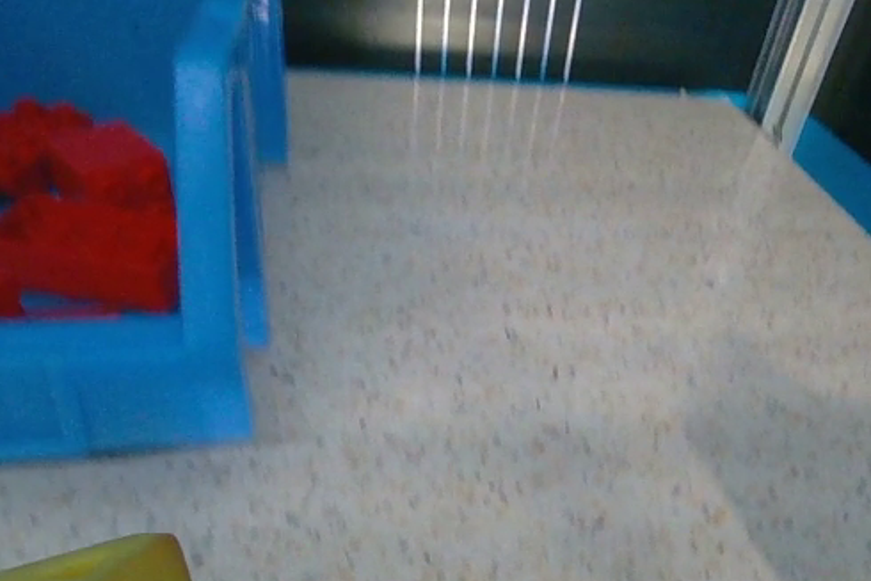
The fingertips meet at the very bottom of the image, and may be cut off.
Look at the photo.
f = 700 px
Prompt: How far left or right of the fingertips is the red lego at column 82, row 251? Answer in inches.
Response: Left by 6.0 inches.

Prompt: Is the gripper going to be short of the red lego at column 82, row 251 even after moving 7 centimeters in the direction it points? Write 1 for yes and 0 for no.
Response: 1

